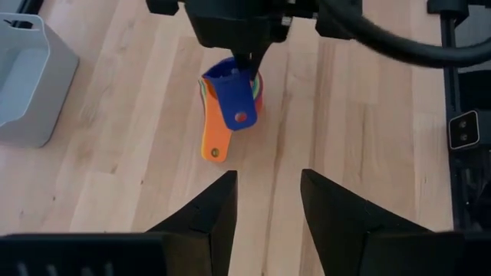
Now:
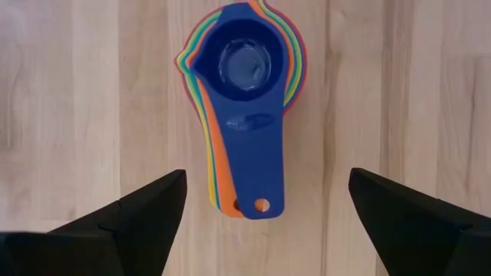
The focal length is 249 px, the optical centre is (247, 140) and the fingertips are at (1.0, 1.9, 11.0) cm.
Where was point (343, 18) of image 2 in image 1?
[294, 78]
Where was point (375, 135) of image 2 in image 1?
[308, 142]
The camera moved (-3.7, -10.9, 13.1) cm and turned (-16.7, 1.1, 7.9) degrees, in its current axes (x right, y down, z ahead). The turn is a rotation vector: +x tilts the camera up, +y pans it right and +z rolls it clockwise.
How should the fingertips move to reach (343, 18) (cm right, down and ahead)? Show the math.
Same point in image 1: (294, 78)
Lens distortion: small
Without the rotation = (294, 78) rotated by (16.7, -1.1, -7.9) degrees = (279, -14)
Parallax in x = 279 - 343 = -64 px
Pixels from centre = 279 - 247 = 32 px
Depth = (focal length · move right - pixels from centre · move ahead) / parallax = (249 · (-3.7) - 32 · 13.1) / (-64) = (-921.3 - 419.2) / (-64) = -1340.5 / (-64) = 20.9 cm
Right of the camera = (x - centre x) · depth / focal length = (343 - 247) · 20.9 / 249 = 8.1 cm
Down from the camera = (y - centre y) · depth / focal length = (18 - 140) · 20.9 / 249 = -10.2 cm
From the fingertips = (right, down, depth) - fingertips = (8.1, -10.2, 20.9) - (1.0, 1.9, 11.0) = (7.1, -12.1, 9.9) cm
Would the fingertips close on that exact spot? no
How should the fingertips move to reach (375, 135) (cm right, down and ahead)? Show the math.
Same point in image 1: (308, 142)
Lens distortion: small
Without the rotation = (308, 142) rotated by (16.7, -1.1, -7.9) degrees = (300, 59)
Parallax in y = 59 - 135 = -76 px
Pixels from centre = 59 - 140 = -81 px
Depth = (focal length · move down - pixels from centre · move ahead) / parallax = (249 · (-10.9) - (-81) · 13.1) / (-76) = (-2714.1 - (-1061.1)) / (-76) = -1653 / (-76) = 21.8 cm
Right of the camera = (x - centre x) · depth / focal length = (375 - 247) · 21.8 / 249 = 11.2 cm
Down from the camera = (y - centre y) · depth / focal length = (135 - 140) · 21.8 / 249 = -0.4 cm
From the fingertips = (right, down, depth) - fingertips = (11.2, -0.4, 21.8) - (1.0, 1.9, 11.0) = (10.2, -2.3, 10.8) cm
Would the fingertips close on that exact spot? no
